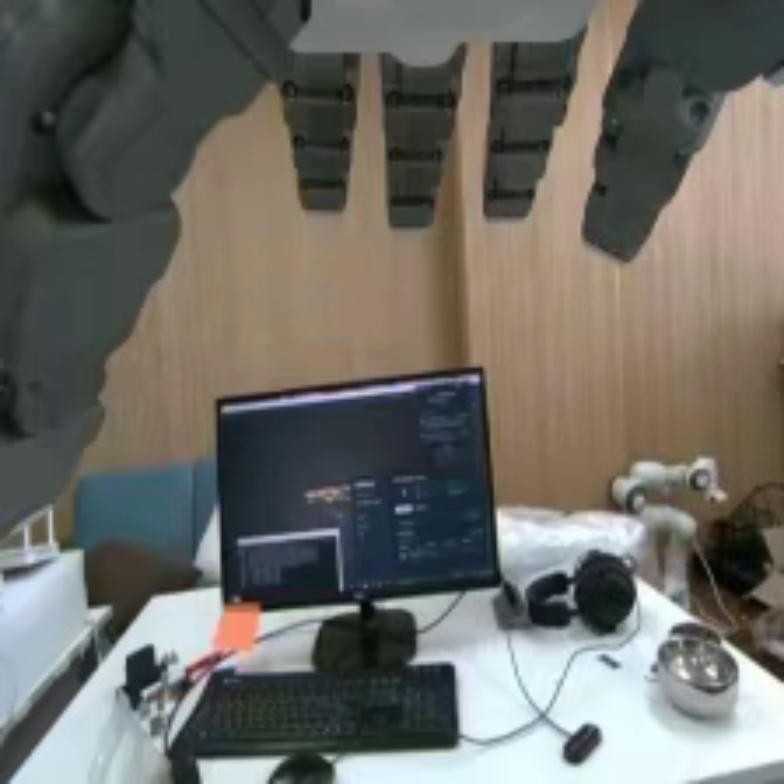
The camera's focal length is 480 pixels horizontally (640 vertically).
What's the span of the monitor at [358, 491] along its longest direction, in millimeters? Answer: About 538 millimeters.
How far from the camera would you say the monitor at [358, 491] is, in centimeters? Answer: Roughly 94.5 centimeters.
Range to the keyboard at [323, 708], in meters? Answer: The depth is 0.779 meters.
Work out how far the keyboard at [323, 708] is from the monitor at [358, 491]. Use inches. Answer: It comes to 11.7 inches.
